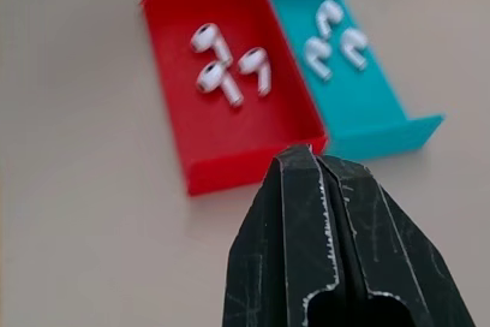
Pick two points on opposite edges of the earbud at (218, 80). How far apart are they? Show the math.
Real size ≈ 2.5 cm
Opposite edges: (200, 72), (239, 90)
Apparent size = √((239 − 200)² + (90 − 72)²) = 43 px
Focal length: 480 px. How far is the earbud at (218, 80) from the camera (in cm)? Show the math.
Depth = focal length × real size / apparent size = 480 × 2.5 / 43 = 27.9 cm
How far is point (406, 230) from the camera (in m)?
0.07
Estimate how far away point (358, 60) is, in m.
0.32
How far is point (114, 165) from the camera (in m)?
0.25
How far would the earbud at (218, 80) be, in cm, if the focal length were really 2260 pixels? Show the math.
Depth = focal length × real size / apparent size = 2260 × 2.5 / 43 = 131.4 cm
